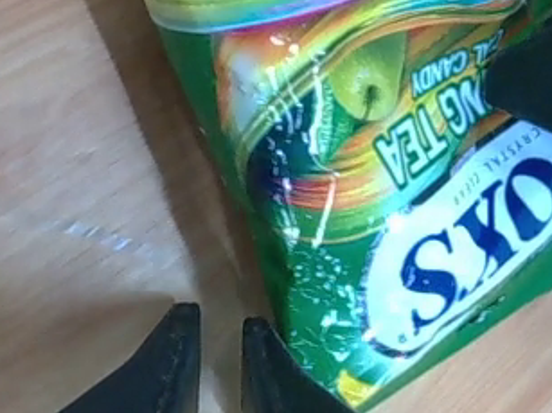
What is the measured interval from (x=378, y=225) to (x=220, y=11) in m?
0.050

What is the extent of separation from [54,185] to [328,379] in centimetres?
6.7

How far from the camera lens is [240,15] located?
0.399ft

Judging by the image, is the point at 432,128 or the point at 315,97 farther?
the point at 432,128

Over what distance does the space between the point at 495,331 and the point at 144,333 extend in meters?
0.104

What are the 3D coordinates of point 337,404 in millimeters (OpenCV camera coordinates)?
(8, 27, 94)

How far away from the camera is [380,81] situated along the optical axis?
5.34 inches

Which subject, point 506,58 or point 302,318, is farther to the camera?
point 506,58

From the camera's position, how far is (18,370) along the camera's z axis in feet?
0.439

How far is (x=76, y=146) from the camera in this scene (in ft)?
0.455

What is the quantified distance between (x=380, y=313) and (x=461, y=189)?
0.108 feet

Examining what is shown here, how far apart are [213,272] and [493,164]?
0.218 ft

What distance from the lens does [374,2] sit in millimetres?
133

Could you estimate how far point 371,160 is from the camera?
0.135 meters

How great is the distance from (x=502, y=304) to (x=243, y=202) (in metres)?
0.073

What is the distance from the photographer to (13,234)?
0.133 metres

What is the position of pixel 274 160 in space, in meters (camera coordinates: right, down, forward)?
(0.000, -0.008, 0.125)

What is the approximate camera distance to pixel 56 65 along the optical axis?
0.447 ft

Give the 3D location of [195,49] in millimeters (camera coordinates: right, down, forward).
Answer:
(-14, -28, 124)

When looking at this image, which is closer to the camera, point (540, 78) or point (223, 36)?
point (223, 36)

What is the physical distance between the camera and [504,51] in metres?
0.158
